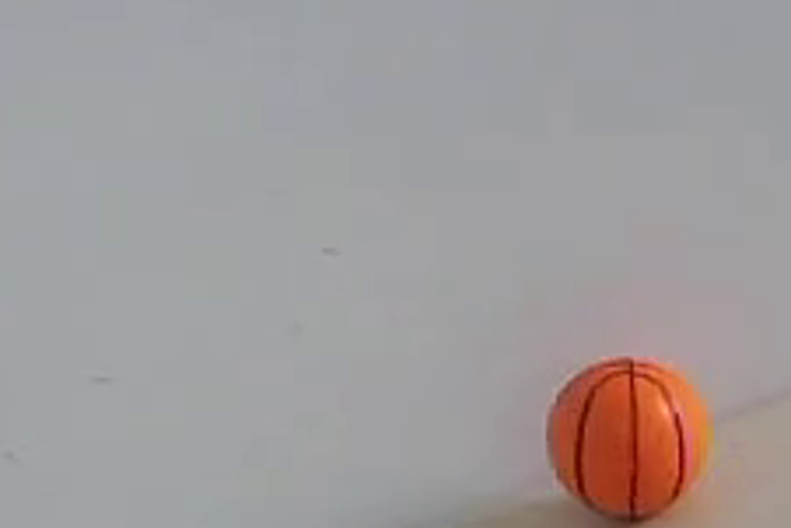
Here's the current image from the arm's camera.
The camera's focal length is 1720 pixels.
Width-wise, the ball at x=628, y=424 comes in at 6.1 cm.
